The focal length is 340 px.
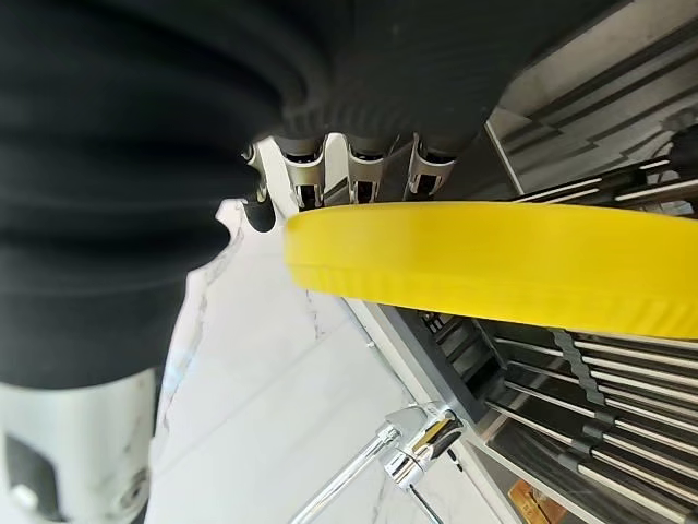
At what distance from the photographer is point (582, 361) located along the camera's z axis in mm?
272

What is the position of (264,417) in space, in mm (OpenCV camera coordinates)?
(-80, 160, 397)

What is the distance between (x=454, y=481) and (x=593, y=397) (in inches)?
11.43

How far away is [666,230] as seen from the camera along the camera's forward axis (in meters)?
0.07

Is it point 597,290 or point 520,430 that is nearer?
point 597,290

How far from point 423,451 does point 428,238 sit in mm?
375

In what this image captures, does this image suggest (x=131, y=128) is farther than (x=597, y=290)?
No

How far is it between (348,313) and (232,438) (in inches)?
7.53

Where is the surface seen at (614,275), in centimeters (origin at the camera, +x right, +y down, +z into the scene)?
(5.6, -0.1, 6.9)

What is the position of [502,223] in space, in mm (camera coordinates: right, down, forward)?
(35, -12, 73)

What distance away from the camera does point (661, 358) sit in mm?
218

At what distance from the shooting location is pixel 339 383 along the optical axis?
0.43 meters

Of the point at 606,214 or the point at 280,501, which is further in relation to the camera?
the point at 280,501

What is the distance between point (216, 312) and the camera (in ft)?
1.22

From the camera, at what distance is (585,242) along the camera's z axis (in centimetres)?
6.7

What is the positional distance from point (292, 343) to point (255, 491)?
0.17 meters

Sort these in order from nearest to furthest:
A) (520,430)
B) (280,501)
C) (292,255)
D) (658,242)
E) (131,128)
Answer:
1. (131,128)
2. (658,242)
3. (292,255)
4. (520,430)
5. (280,501)

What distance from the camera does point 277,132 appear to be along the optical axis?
0.258ft

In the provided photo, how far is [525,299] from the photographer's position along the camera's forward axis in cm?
7.6

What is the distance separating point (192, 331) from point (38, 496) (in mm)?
327

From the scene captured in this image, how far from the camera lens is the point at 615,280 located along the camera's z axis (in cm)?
7.0

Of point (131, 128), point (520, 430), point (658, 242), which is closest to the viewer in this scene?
point (131, 128)

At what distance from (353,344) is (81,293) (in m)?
0.39
